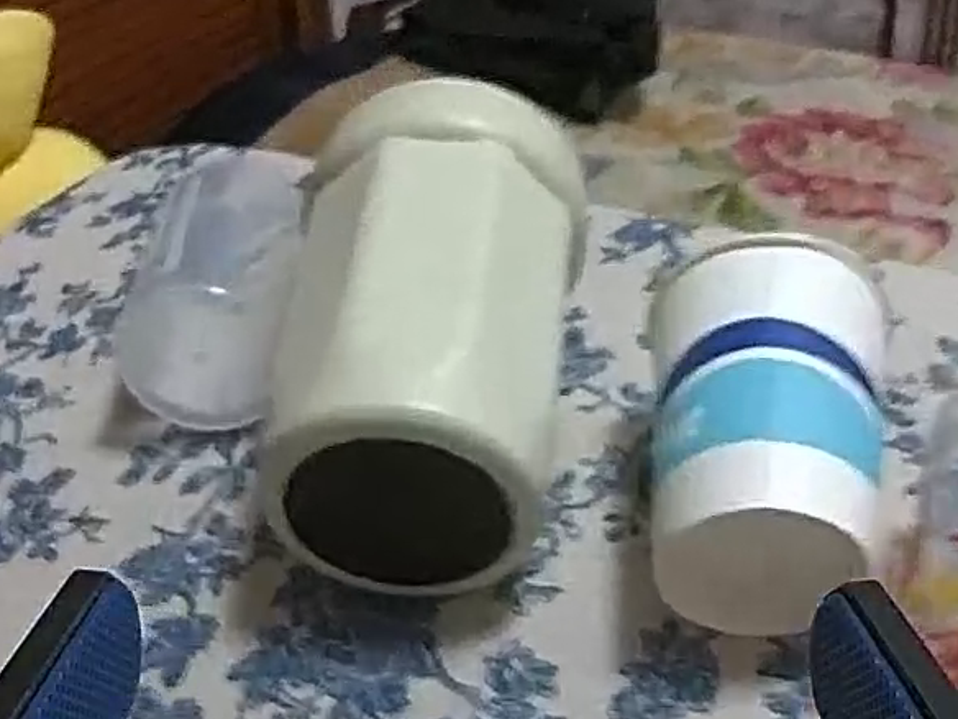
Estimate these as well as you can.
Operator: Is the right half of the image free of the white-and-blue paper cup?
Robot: no
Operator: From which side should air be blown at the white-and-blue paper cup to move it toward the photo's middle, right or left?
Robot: right
